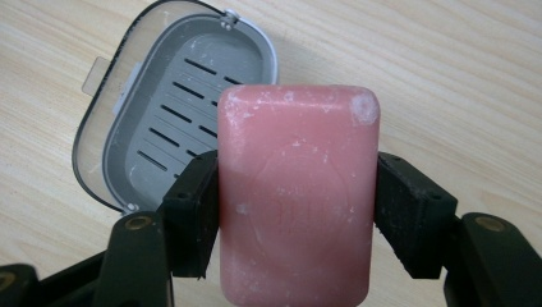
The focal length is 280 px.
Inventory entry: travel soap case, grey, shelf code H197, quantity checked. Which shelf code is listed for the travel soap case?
The shelf code listed is H197.
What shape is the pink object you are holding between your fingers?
A rectangle with rounded corners
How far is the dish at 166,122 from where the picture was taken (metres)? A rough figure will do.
0.17
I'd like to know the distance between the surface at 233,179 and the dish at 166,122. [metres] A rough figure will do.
0.11
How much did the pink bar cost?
I can't tell its price from a photo
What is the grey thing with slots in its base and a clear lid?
It is a soap dish with a hinged lid.
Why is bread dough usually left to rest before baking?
Resting gives the yeast time to produce gas, which makes the dough rise.
